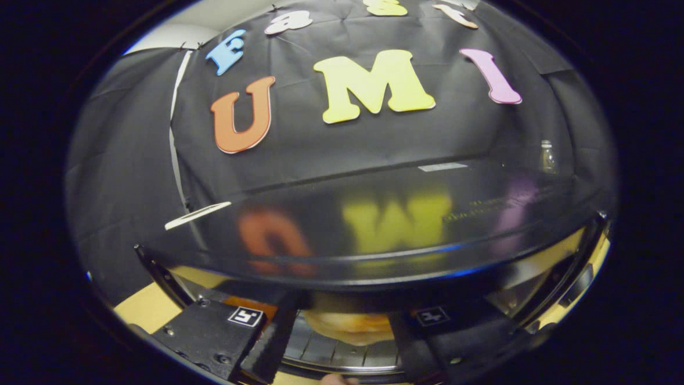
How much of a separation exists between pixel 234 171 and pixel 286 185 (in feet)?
0.756

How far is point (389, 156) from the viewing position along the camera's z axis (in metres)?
0.515

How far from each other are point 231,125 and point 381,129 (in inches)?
21.79

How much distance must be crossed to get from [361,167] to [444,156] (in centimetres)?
25.3

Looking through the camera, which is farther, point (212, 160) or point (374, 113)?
point (212, 160)

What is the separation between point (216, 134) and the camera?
593 mm

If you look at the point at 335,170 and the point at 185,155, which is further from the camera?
the point at 185,155

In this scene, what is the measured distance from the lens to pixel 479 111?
0.414 metres

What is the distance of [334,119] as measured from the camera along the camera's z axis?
20.82 inches

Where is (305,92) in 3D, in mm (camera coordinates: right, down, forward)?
(-121, -381, 529)

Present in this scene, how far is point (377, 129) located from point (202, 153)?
2.313ft

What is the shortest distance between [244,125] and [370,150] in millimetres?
464

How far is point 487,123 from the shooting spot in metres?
0.414

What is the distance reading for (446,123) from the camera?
458mm

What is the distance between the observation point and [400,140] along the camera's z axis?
0.503m

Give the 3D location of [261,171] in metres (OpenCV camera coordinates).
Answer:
(-0.272, -0.080, 0.583)

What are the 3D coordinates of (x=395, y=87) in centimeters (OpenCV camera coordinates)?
(17.0, -37.7, 48.2)

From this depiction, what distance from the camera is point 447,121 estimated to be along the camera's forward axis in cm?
45.5

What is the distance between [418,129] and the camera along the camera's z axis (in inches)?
19.06

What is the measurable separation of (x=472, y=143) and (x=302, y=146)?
0.531 metres

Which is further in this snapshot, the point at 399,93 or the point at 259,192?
the point at 259,192
